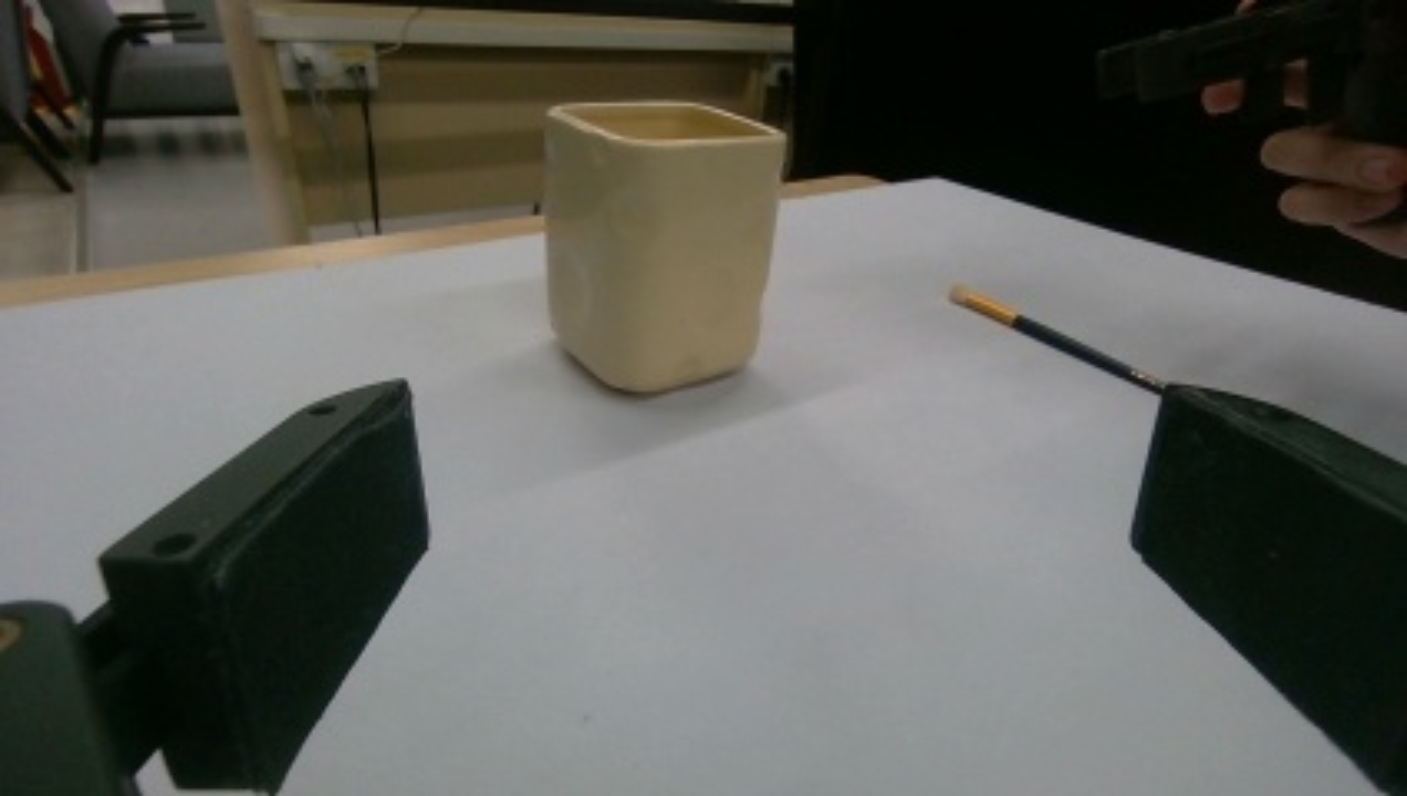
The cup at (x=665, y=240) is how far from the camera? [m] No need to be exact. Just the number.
0.28
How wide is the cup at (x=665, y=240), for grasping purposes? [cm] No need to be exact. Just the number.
10
